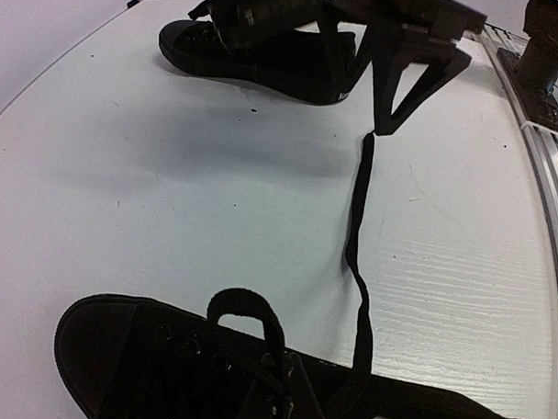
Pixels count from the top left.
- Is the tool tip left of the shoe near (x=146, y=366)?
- no
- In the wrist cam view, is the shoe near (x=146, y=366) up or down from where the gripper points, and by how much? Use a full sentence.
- From the hand camera's perspective, the shoe near (x=146, y=366) is offset from the gripper centerline by 3.2 cm down.
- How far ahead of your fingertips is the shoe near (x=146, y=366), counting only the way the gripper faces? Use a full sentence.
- In the pointing direction, the distance still to close between the jaws and the shoe near (x=146, y=366) is 1.5 cm.
